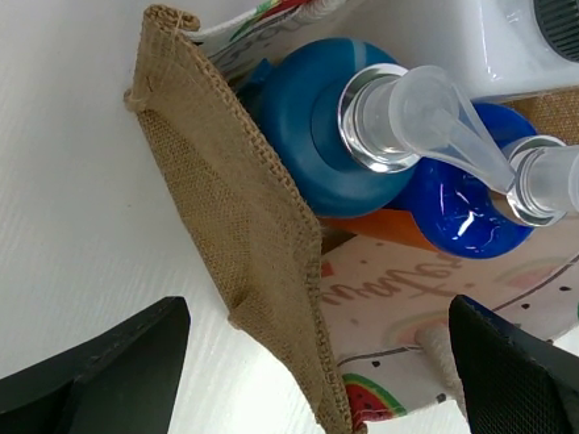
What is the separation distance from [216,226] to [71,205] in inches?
2.92

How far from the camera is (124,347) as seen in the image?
104 millimetres

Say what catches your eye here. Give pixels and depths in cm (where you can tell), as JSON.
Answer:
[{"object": "white bottle", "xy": [488, 19], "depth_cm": 14.2}, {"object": "bag", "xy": [238, 209]}]

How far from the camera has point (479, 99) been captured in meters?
0.15

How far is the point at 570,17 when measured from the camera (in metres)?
0.13

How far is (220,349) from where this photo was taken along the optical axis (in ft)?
0.95

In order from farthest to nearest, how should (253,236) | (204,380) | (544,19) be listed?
(204,380) > (253,236) > (544,19)

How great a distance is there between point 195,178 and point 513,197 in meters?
0.15

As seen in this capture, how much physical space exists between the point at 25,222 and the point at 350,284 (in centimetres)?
16.2

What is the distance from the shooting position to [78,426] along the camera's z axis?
84 millimetres

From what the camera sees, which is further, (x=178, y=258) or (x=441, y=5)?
(x=178, y=258)

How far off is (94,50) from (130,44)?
0.02 m

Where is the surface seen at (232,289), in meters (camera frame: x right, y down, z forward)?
(-0.031, 0.040, 0.280)

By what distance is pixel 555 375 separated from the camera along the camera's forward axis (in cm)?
8.5

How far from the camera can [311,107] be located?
0.493 feet

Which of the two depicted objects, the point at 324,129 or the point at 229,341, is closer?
the point at 324,129

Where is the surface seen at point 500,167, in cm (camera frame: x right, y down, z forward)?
(5.1, -1.2, 12.3)

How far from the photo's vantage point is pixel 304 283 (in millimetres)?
142
